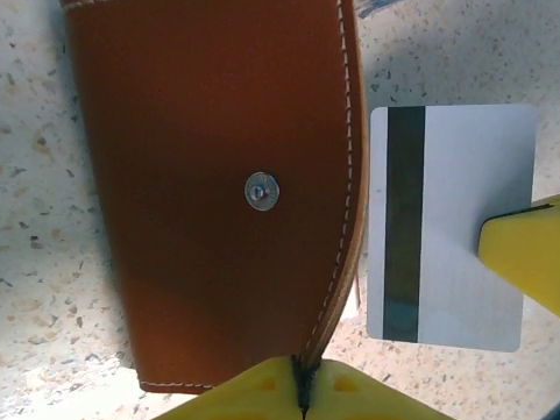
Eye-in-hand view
Tell me the distance from the viewpoint to the white credit card near (x=455, y=228). 15.4 cm
Tell me the distance from the viewpoint to pixel (x=320, y=275). 10.0 cm
Tell me the distance from the viewpoint to pixel (x=63, y=254). 12.3 cm
Tell me the distance from the viewpoint to pixel (x=32, y=192). 11.7 cm
